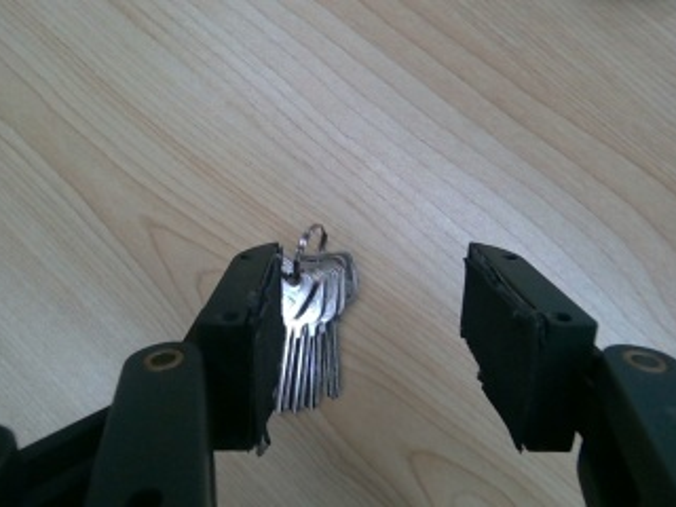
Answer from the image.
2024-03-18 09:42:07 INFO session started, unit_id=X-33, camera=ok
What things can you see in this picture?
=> A bunch of silver keys on a ring, two black gripper jaws and a light wood-grain surface.
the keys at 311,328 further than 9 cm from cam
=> Yes.
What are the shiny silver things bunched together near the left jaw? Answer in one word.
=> Keys
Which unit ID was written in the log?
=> X-33
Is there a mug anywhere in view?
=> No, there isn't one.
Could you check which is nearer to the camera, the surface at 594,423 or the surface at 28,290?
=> The surface at 594,423.
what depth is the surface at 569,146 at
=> 17.1 cm.
